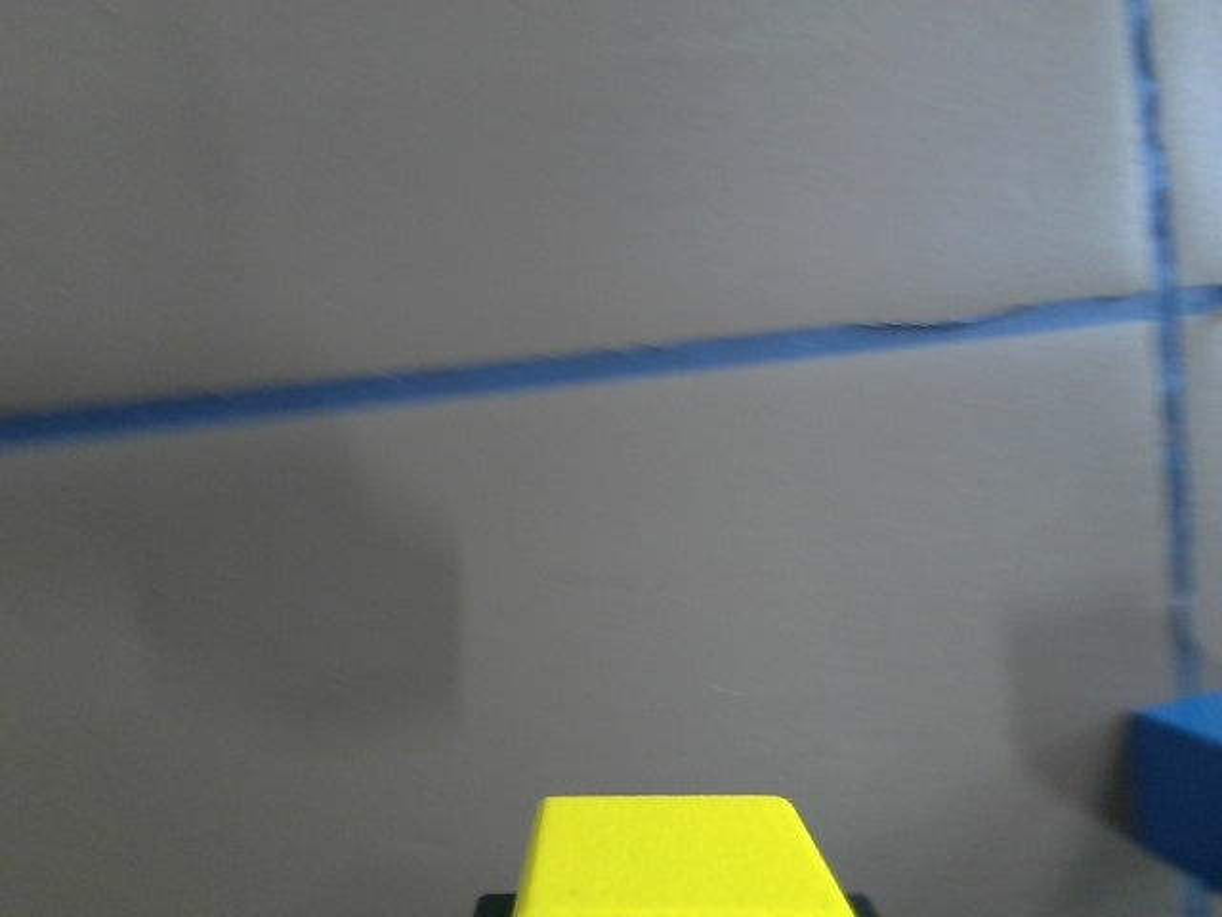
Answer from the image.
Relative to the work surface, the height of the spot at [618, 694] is 0.0 inches.
